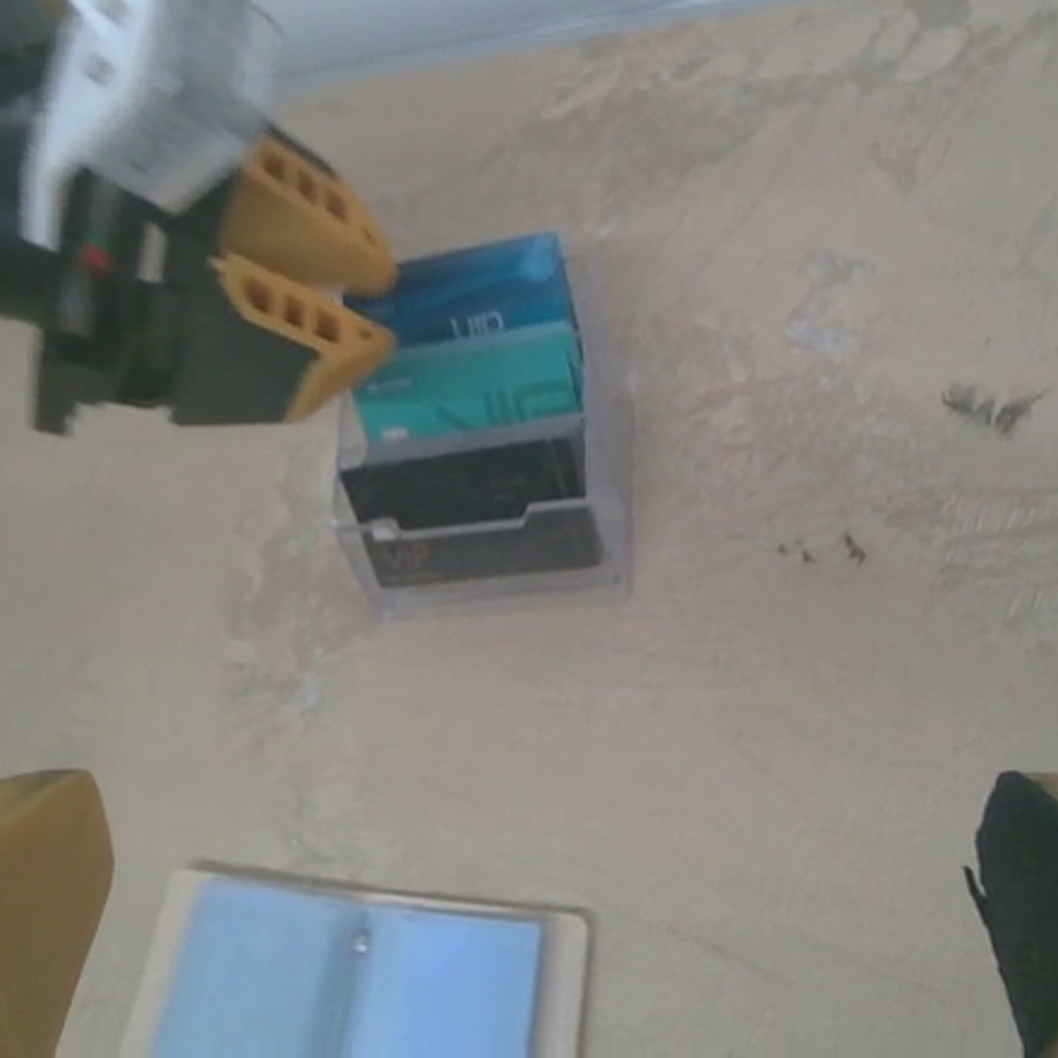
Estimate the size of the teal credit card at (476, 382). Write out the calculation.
Physical size ≈ 9.2 cm
Opposite edges: (355, 404), (579, 364)
Size in the image = √((579 - 355)² + (404 - 364)²) = 228 px
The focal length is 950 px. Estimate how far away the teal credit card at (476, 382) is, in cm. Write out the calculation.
Depth = focal length × physical size / size in the image = 950 × 9.2 / 228 = 38.3 cm
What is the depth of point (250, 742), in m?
0.375
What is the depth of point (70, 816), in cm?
8.8
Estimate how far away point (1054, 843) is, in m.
0.082
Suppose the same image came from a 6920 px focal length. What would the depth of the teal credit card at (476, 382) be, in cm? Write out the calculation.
Depth = focal length × physical size / size in the image = 6920 × 9.2 / 228 = 279.2 cm
